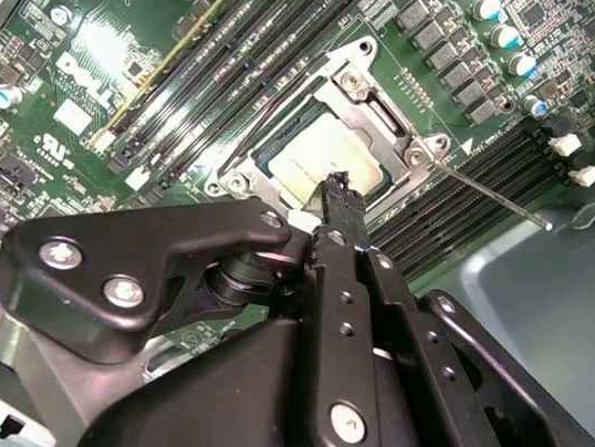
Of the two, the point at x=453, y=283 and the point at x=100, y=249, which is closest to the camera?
The point at x=100, y=249

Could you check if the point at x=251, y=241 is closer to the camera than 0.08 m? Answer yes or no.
No

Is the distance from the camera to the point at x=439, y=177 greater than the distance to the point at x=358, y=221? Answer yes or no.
Yes

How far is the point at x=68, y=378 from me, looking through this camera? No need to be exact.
0.06 m

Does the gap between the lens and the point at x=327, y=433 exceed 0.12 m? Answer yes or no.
No

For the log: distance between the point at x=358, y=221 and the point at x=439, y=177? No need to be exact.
0.08 m

